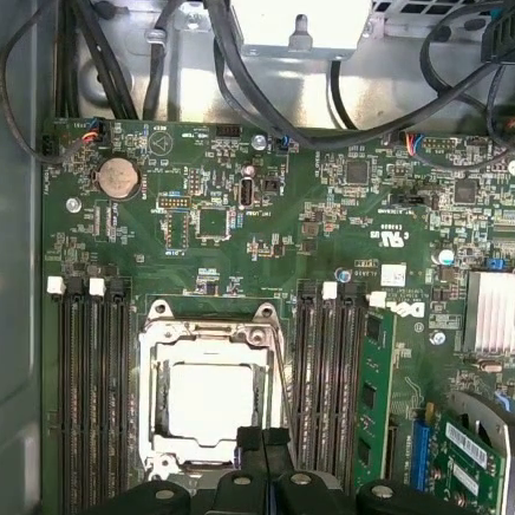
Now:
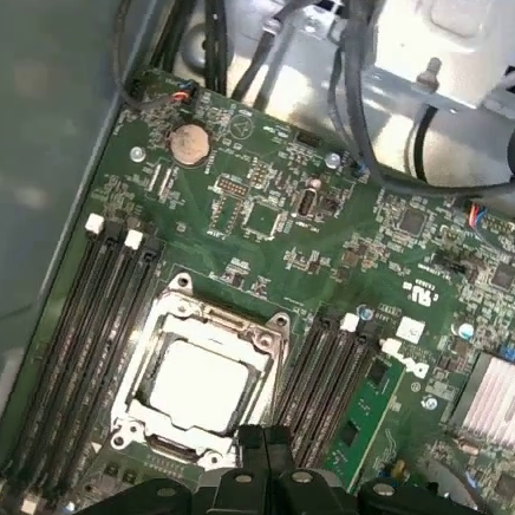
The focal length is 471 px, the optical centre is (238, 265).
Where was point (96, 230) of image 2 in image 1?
[59, 291]
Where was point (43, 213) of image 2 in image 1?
[3, 292]
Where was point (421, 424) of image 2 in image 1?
[437, 361]
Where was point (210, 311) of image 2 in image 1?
[196, 326]
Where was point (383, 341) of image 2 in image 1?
[369, 296]
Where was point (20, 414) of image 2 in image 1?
[56, 485]
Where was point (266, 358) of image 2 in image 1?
[264, 352]
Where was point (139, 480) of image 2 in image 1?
hidden
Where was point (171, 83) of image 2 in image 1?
[80, 126]
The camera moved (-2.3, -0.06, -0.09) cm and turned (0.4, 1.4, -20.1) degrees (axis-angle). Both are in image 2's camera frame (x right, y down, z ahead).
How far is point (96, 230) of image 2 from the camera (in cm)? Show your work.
Same point in image 1: (59, 291)
Lens distortion: small
Corrected for the turn = (59, 291) rotated by (-0.4, -1.4, 20.1) degrees = (47, 229)
Parallax in x = 47 - 96 = -49 px
Pixels from centre = 47 - 238 = -191 px
Depth = (focal length * move right - pixels from centre * move ahead) / parallax = (471 * (-2.3) - (-191) * (-0.09)) / (-49) = (-1083.3 - 17.19) / (-49) = -1100.49 / (-49) = 22.5 cm
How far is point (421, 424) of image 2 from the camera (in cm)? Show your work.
Same point in image 1: (437, 361)
Lens distortion: small
Corrected for the turn = (437, 361) rotated by (-0.4, -1.4, 20.1) degrees = (379, 424)
Parallax in x = 379 - 421 = -42 px
Pixels from centre = 379 - 238 = 141 px
Depth = (focal length * move right - pixels from centre * move ahead) / parallax = (471 * (-2.3) - 141 * (-0.09)) / (-42) = (-1083.3 - (-12.69)) / (-42) = -1070.61 / (-42) = 25.5 cm
